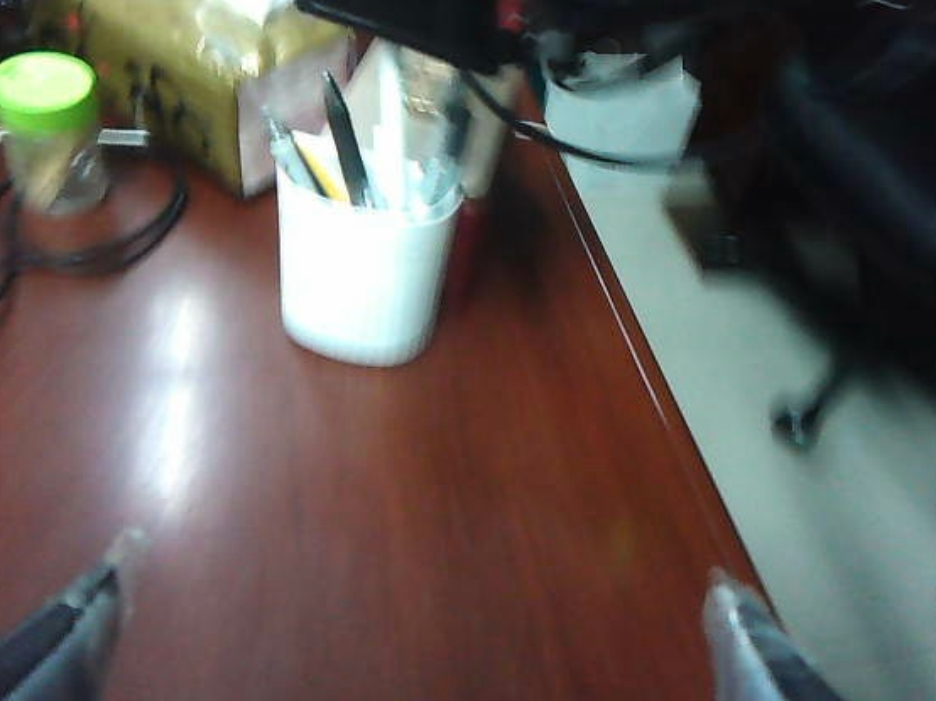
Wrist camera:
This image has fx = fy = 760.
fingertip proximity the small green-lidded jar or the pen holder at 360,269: pen holder
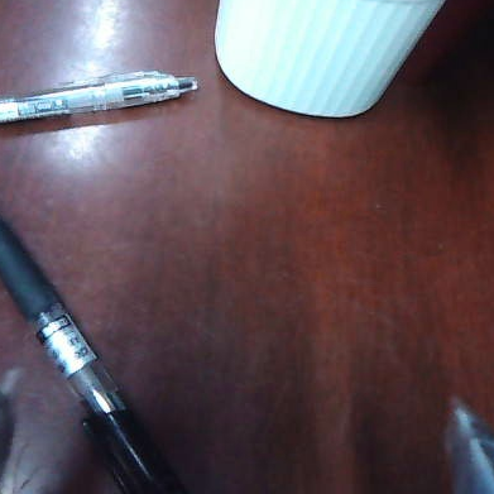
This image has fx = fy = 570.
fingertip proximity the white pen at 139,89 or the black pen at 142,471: black pen
